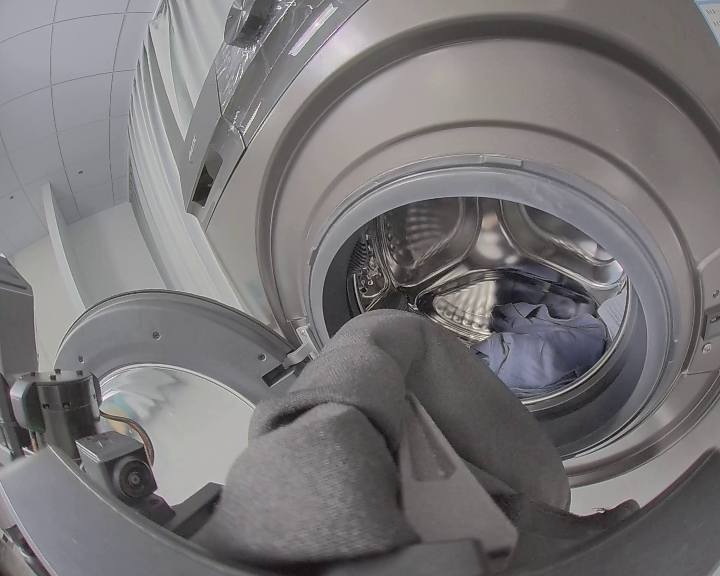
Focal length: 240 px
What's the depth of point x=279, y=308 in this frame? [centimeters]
30.3cm, roughly.
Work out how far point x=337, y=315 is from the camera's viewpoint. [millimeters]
The camera is 277mm from point x=337, y=315.
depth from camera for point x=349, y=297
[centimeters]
The depth is 30.3cm.
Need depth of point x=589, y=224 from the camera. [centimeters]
Estimated at 8.3cm.
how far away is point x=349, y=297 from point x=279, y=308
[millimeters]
Estimated: 91mm.
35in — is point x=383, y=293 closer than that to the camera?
Yes.
